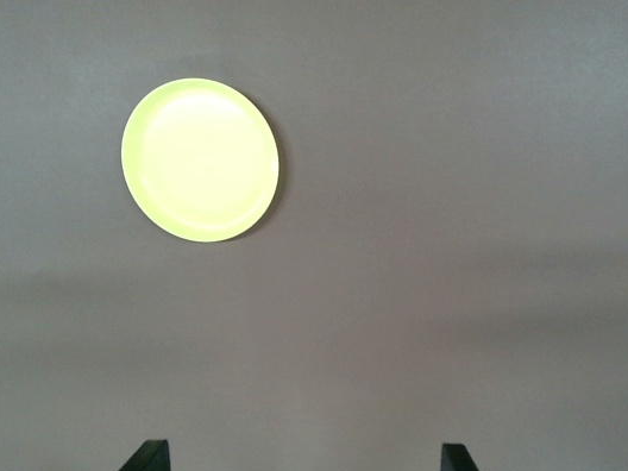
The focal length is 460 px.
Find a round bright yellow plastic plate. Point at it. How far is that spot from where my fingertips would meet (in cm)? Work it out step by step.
Where the fingertips would meet: pixel (310, 454), depth: about 16.4 cm
Round bright yellow plastic plate: pixel (199, 148), depth: about 54.1 cm
Ahead = object depth - fingertip depth = 54.1 - 16.4 = 37.7 cm
Right of the fingertips: about -15.6 cm
Down from the fingertips: about -22.4 cm
Distance = sqrt(ahead^2 + right^2 + down^2) = sqrt(37.7^2 + (-15.6)^2 + (-22.4)^2) = 46.5 cm
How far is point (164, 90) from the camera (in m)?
0.52
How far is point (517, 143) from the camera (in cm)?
53.5
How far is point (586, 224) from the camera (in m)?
0.56
